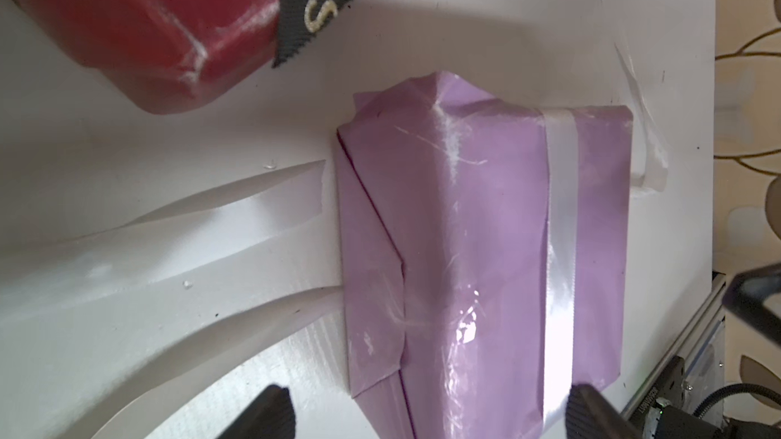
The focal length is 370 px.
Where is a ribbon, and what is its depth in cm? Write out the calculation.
Pixel: (561, 130)
Edge pixels: (559, 109), (561, 413)
Apparent size = sqrt((561 - 559)^2 + (413 - 109)^2) = 304 px
True size: about 12.8 cm
Distance from the camera = focal length * true size / apparent size = 370 * 12.8 / 304 = 15.6 cm
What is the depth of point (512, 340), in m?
0.15
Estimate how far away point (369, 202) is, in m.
0.15
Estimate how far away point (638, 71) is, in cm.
35.9
